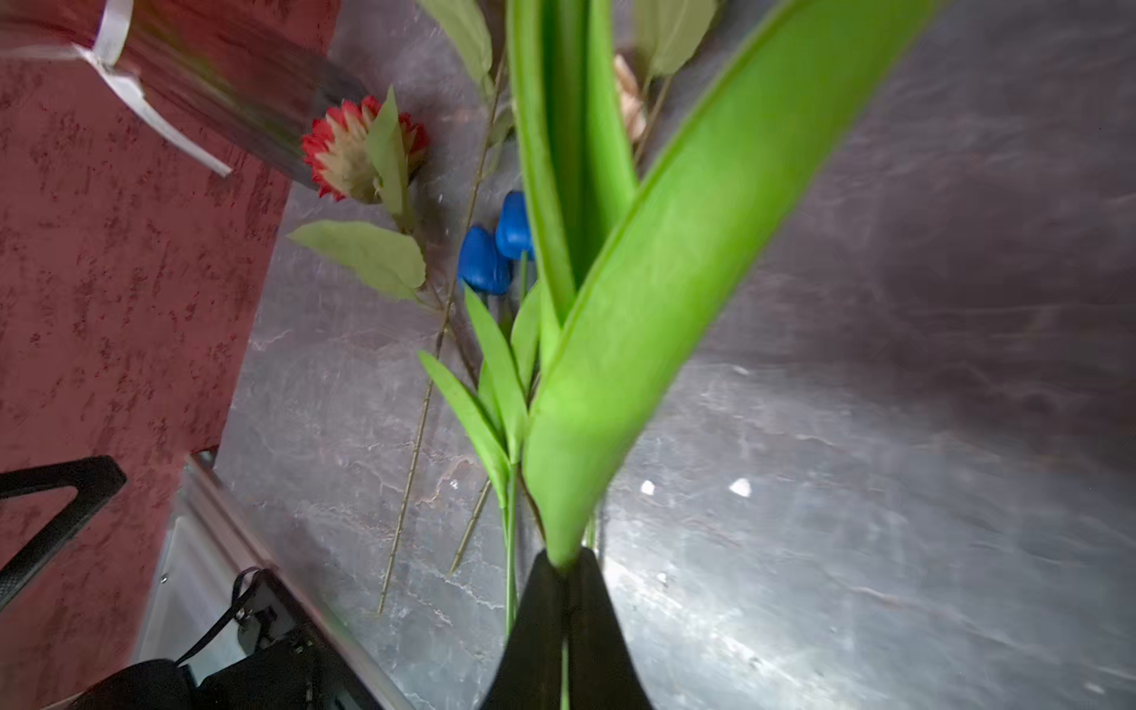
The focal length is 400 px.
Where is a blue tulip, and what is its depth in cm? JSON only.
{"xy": [483, 267], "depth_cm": 25.9}
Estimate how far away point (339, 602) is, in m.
0.335
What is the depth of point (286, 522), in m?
0.382
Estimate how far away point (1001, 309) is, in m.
0.164
